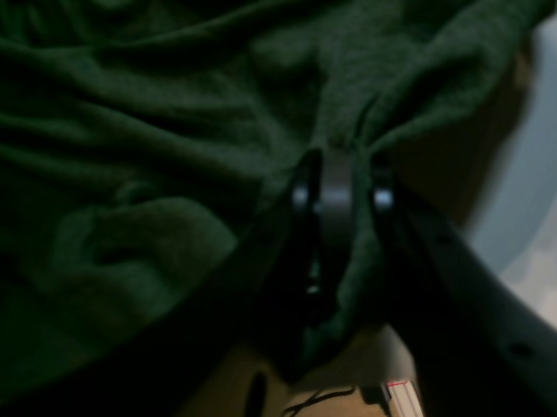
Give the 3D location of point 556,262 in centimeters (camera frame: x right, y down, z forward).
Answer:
(9.2, 1.8, 11.8)

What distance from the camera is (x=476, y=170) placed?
0.125m

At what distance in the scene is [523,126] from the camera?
0.122 m

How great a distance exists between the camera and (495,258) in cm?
12.9

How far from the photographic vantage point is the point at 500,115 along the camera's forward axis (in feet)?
0.404

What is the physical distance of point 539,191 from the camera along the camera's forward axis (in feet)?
0.394

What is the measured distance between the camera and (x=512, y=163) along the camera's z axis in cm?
12.4

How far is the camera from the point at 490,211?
12.7cm

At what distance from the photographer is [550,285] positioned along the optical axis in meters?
0.119

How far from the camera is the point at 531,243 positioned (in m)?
0.122
